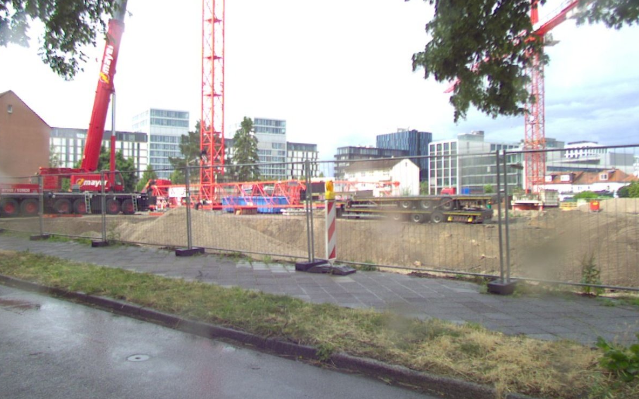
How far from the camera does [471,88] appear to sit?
7.05 m

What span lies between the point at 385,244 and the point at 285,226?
8334mm

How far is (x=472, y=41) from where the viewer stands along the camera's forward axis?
600 centimetres

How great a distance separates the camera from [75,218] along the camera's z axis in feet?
129

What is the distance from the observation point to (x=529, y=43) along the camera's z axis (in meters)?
6.34

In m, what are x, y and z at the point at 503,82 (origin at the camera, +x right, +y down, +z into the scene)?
(2.16, -1.35, 6.66)

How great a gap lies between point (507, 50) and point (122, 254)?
9449 millimetres

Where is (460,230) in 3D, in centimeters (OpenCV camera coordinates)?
(820, 175, 3321)

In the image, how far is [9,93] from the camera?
5551 centimetres

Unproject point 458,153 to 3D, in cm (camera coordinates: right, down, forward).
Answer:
(207, -69, 842)

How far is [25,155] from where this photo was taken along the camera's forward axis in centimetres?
5696

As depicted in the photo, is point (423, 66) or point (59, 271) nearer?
point (423, 66)

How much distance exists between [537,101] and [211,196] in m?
58.5

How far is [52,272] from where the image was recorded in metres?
9.28

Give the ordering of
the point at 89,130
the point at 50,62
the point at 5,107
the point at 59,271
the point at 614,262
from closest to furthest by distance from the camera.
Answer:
the point at 59,271 < the point at 50,62 < the point at 614,262 < the point at 89,130 < the point at 5,107

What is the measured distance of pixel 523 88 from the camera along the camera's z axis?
657cm

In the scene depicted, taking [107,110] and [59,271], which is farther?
[107,110]

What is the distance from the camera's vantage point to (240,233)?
31476 mm

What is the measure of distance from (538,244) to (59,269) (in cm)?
2667

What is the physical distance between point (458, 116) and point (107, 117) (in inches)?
1731

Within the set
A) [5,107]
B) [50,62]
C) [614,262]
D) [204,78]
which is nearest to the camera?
[50,62]

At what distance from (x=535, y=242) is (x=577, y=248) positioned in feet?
7.80

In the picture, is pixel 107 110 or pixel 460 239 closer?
pixel 460 239
